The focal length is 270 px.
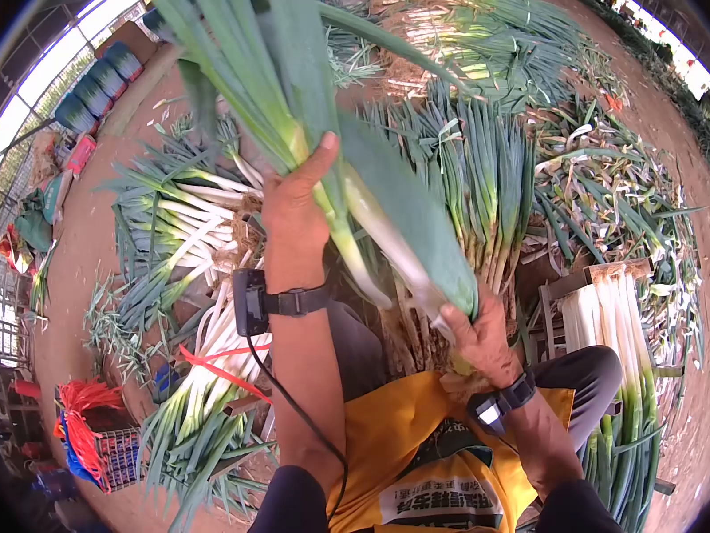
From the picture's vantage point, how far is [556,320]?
0.716 meters

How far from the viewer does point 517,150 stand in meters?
0.835

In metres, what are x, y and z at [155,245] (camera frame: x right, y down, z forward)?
(-0.807, -0.085, 0.892)

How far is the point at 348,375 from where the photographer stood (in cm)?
30.7

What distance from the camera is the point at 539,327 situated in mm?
696

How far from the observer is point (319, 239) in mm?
266

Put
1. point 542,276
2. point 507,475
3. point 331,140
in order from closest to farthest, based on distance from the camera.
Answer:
point 331,140 < point 507,475 < point 542,276

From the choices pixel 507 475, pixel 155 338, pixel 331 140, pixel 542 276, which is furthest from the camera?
pixel 155 338

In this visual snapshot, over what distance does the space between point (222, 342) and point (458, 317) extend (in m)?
0.491

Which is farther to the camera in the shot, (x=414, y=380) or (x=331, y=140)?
(x=414, y=380)

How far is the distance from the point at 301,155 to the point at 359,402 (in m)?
0.285

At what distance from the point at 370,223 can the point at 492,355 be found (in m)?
0.211

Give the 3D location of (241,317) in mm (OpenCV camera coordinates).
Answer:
(-115, 51, 256)

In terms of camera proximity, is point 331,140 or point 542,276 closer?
point 331,140

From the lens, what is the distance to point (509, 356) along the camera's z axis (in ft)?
0.945

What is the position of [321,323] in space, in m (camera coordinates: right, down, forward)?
(-0.034, 0.058, 0.272)

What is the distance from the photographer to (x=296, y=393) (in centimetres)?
25.1

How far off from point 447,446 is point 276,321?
34.0cm

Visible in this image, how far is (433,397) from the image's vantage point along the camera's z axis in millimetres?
428

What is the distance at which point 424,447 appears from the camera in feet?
1.184

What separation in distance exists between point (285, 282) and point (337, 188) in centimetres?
10.9

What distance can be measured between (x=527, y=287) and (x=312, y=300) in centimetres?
77.9
